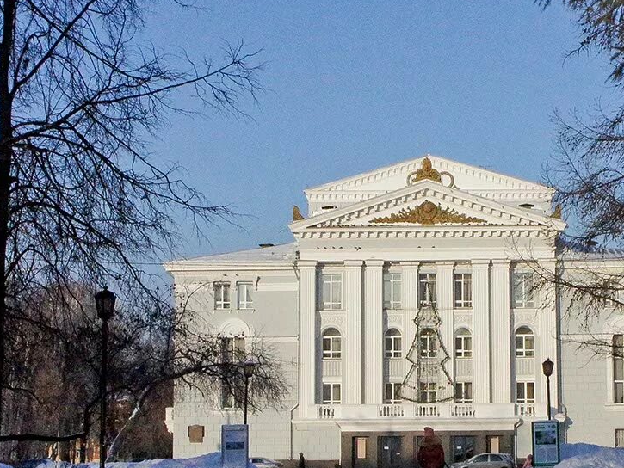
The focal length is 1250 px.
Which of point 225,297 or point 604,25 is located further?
point 225,297

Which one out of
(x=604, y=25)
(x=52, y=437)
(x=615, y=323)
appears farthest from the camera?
(x=615, y=323)

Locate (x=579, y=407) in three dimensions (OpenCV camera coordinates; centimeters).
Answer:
(1577, 1026, 7270)

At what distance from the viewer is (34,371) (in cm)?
2792

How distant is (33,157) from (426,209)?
194 ft

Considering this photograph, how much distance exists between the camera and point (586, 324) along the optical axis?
1974 centimetres

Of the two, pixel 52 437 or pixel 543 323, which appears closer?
pixel 52 437

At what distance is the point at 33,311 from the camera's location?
66.5 feet

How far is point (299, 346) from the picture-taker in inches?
2938

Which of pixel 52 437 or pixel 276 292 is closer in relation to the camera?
pixel 52 437

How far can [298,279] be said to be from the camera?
75.6 metres

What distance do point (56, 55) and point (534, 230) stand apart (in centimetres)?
5829

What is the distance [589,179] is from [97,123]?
283 inches

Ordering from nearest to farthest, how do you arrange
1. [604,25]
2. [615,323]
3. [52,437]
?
[604,25] < [52,437] < [615,323]

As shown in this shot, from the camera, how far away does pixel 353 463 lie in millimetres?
71528

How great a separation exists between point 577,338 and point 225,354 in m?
45.5

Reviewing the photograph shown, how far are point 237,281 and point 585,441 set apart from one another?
75.4ft

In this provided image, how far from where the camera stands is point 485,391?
2830 inches

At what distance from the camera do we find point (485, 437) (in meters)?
71.3

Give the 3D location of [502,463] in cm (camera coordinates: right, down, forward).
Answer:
(897, 1087, 5857)

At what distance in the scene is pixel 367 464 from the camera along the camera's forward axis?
71.4 m

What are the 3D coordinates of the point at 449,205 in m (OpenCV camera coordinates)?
(8.03, -1.69, 72.84)

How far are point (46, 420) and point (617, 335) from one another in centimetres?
5708
